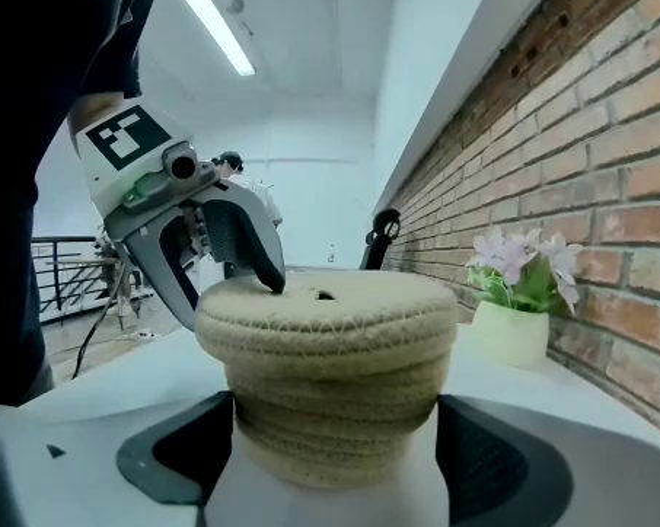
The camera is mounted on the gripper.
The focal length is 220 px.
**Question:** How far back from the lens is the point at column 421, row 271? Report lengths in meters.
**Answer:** 1.066 meters

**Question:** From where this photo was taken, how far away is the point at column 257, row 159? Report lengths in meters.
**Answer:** 2.778 meters

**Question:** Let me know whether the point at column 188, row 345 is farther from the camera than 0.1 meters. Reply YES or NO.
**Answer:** YES

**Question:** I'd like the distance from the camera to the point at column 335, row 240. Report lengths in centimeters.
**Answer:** 272.4 centimeters

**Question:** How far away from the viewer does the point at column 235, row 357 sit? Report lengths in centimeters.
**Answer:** 7.7 centimeters

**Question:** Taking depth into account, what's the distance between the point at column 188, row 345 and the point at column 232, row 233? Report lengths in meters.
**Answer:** 0.185 meters

